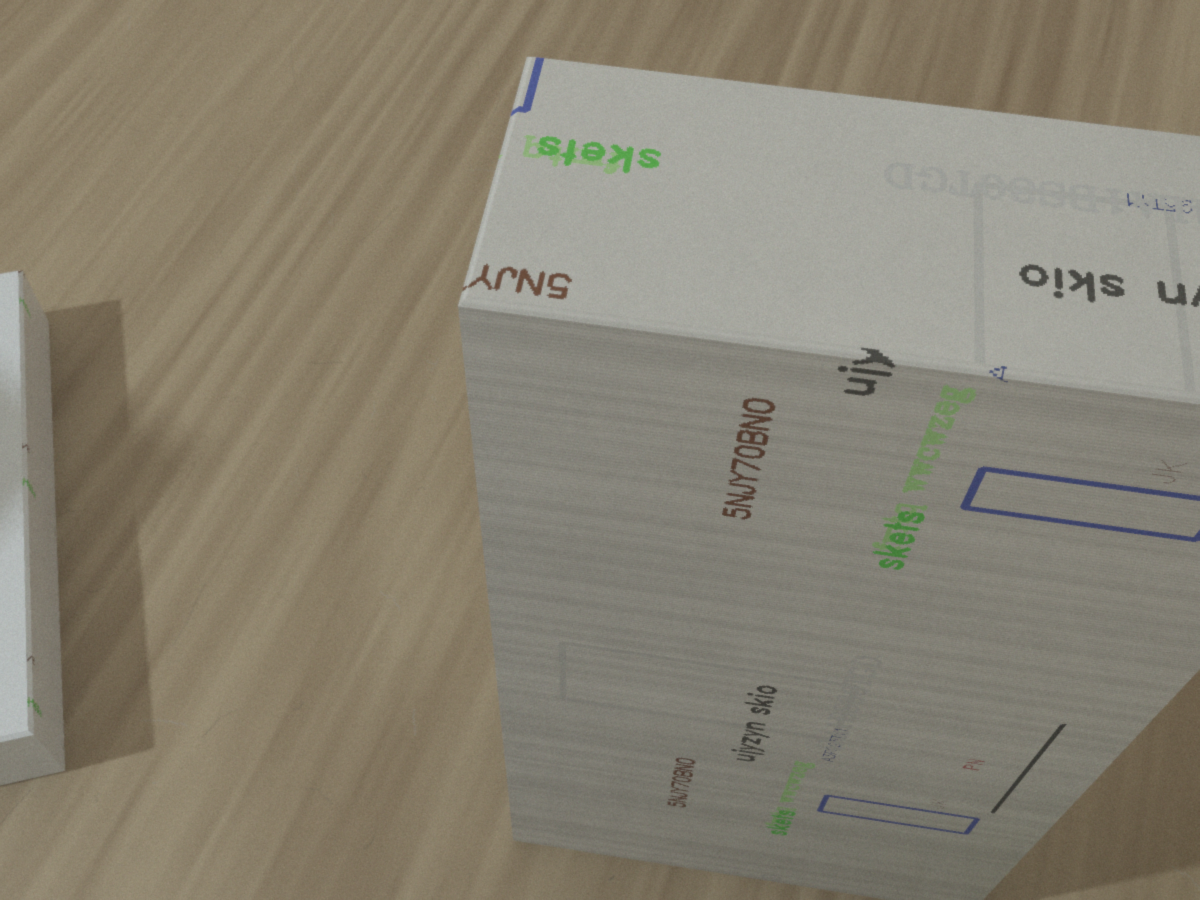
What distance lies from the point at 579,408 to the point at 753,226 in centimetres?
2.6

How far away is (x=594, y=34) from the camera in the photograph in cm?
39.8

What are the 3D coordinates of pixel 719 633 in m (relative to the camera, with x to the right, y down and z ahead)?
(0.016, 0.024, 0.175)

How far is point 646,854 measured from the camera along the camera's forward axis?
0.26 m

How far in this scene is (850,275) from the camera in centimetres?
12.9

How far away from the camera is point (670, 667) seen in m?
0.19

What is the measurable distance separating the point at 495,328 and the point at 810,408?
0.03 m

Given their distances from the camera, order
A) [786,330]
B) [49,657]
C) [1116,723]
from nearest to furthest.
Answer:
[786,330] → [1116,723] → [49,657]

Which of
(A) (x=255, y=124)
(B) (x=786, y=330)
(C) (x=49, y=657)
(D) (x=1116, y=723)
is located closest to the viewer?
(B) (x=786, y=330)

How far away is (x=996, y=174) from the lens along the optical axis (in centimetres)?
13.7

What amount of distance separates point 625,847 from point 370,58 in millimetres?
245

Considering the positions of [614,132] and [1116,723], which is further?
[1116,723]

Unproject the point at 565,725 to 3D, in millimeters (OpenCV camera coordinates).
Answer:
(-5, 43, 209)

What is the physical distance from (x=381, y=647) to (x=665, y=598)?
0.428ft

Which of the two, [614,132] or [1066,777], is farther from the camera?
[1066,777]

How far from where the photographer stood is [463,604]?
11.47 inches

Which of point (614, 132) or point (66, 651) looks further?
point (66, 651)

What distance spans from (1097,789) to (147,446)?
8.78 inches

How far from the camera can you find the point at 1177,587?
149 mm

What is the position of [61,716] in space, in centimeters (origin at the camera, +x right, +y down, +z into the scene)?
(-11.0, 5.5, 27.3)

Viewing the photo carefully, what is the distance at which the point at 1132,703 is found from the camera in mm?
174

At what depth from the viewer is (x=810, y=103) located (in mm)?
143

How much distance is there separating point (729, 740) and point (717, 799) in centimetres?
2.6
